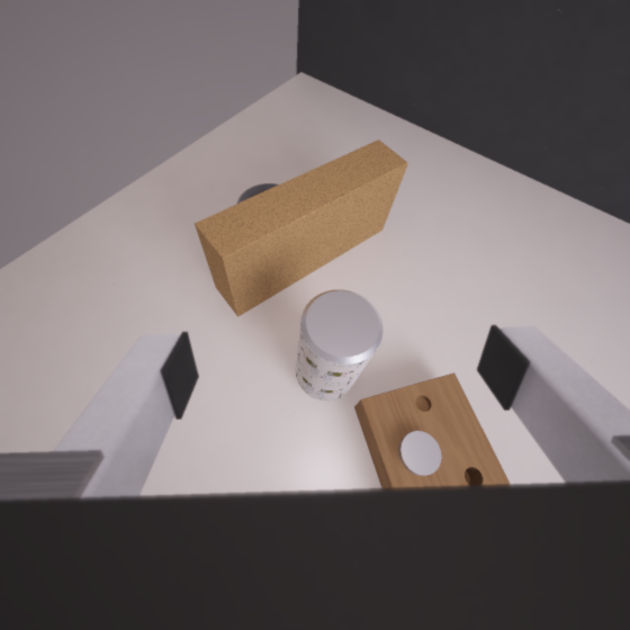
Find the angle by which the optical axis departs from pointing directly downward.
29 deg
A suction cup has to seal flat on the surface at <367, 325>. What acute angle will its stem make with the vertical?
0 deg
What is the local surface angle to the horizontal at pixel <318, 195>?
0 deg
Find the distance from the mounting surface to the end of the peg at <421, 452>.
1 cm
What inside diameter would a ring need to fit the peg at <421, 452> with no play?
4 cm
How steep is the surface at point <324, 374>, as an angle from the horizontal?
90 deg
